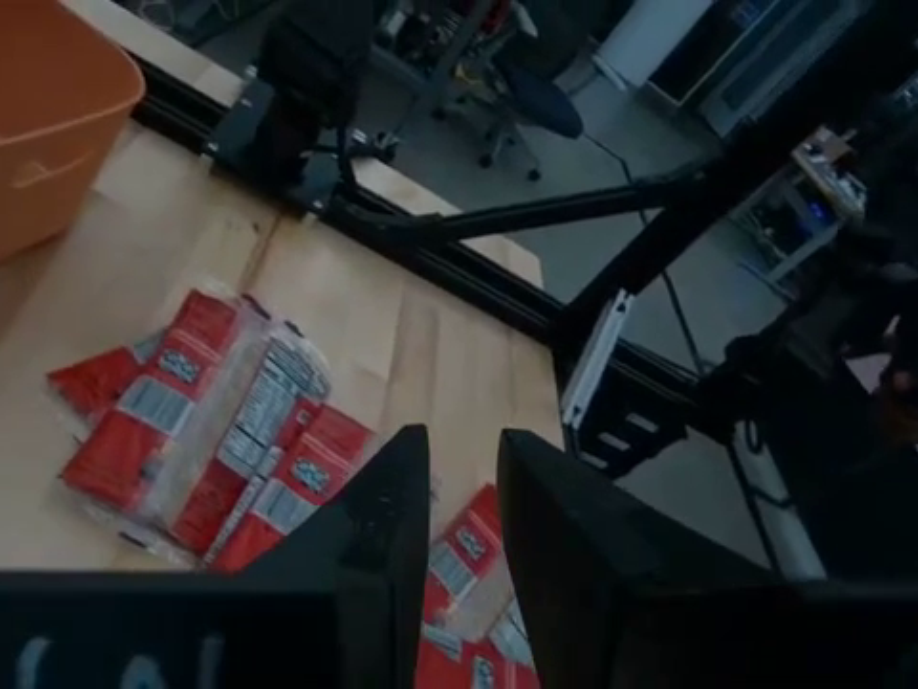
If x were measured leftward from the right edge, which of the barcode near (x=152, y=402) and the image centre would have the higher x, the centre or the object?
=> The object.
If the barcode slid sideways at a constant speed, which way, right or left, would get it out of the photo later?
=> Right.
